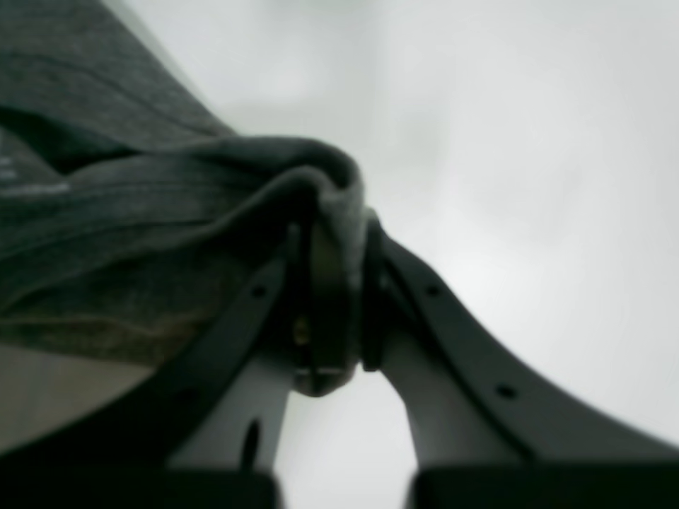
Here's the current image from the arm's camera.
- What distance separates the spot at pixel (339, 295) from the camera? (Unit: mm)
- 90mm, roughly.
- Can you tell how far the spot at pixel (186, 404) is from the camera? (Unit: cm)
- Roughly 5.6cm.
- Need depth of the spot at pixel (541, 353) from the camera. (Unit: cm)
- The camera is 17.0cm from the spot at pixel (541, 353).
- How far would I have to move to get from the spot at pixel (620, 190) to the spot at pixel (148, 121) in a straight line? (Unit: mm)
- Approximately 188mm.
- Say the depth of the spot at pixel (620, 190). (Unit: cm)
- The camera is 16.5cm from the spot at pixel (620, 190).
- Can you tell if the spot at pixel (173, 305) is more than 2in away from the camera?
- Yes
